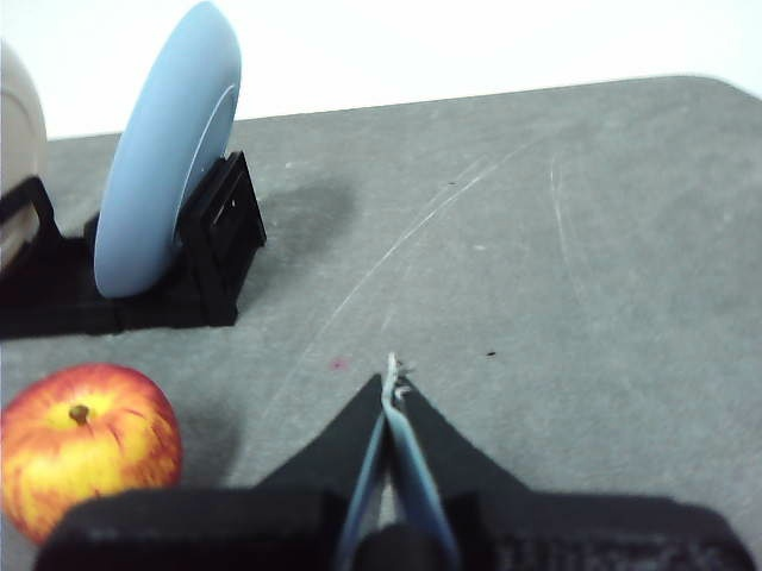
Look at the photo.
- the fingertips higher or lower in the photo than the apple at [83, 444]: higher
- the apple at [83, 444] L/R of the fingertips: left
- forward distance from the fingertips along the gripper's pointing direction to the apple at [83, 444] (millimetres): 51
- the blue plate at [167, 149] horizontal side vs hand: left
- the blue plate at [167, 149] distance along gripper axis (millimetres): 166
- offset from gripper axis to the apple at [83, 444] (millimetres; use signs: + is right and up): [-114, -57]
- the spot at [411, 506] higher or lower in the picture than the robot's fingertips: lower
